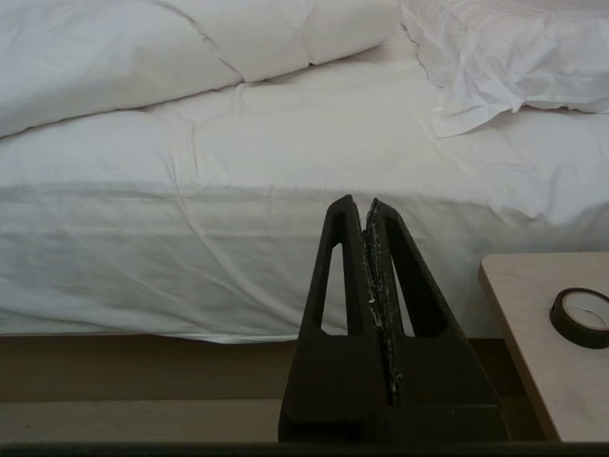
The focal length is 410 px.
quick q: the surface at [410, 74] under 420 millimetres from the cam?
No.

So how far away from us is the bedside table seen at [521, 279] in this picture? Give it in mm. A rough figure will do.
Maybe 395 millimetres.

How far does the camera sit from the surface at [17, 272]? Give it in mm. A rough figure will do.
I'd estimate 533 millimetres.

